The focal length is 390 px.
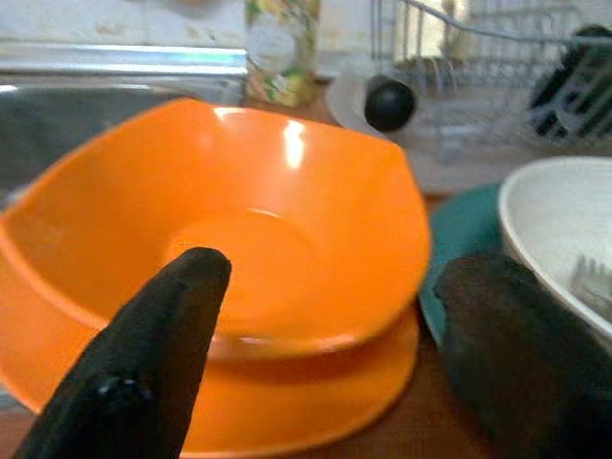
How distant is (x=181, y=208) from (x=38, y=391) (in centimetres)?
12.2

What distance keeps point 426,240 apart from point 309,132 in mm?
120

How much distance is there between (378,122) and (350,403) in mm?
254

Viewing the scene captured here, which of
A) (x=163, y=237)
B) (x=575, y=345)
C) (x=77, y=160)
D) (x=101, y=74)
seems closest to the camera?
(x=575, y=345)

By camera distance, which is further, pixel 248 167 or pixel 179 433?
pixel 248 167

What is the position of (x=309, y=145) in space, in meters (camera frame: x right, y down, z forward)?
(0.002, -0.053, 0.258)

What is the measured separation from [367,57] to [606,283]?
40.9 centimetres

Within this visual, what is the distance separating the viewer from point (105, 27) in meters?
0.509

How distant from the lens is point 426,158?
0.334m

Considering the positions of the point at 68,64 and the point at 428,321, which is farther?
the point at 68,64

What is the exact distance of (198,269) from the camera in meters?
0.087

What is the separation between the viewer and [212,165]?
0.257m

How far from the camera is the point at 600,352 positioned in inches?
2.50

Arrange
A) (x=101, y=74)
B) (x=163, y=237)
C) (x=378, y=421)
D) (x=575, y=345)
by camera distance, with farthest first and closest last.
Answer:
(x=101, y=74) → (x=163, y=237) → (x=378, y=421) → (x=575, y=345)

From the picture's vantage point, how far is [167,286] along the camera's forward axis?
77mm

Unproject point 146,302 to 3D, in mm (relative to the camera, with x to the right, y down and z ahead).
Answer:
(-30, 14, 72)

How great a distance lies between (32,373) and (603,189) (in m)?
0.305

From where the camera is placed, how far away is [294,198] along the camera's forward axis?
0.256 m

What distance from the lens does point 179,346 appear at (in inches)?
2.71

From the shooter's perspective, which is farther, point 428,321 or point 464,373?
point 428,321

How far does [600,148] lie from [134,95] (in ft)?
1.660

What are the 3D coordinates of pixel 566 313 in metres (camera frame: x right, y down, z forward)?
(0.049, 0.016, 0.072)

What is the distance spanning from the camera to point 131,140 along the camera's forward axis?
0.232m
